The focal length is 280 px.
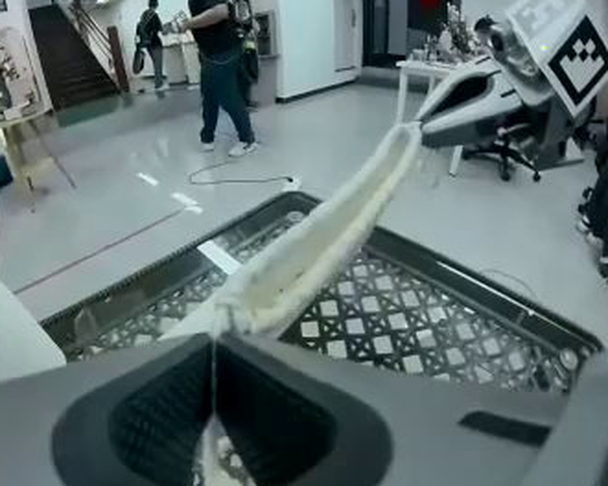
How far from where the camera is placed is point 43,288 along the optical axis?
1018mm

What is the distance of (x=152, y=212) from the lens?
1606 mm

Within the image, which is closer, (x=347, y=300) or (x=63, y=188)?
(x=347, y=300)

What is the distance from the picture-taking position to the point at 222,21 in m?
1.563

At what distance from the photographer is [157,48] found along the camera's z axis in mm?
3238

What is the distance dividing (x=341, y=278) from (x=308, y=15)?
4.483 meters

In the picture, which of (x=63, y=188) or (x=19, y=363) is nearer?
(x=19, y=363)

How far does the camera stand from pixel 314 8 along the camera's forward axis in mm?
3417

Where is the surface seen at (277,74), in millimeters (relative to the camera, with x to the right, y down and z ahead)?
(-259, -2362, 3503)

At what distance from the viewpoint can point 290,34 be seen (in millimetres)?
3264

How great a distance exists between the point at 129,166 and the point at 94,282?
144.7 cm

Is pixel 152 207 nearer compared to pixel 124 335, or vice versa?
pixel 124 335

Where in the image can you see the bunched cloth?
(334, 225)

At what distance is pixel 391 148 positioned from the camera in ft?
0.899

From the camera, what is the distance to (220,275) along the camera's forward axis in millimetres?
402

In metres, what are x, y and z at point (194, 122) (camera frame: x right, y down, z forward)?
(-1.353, -1.563, 3.146)

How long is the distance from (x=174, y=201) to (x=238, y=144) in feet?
3.251

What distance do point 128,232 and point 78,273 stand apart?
39.4 cm
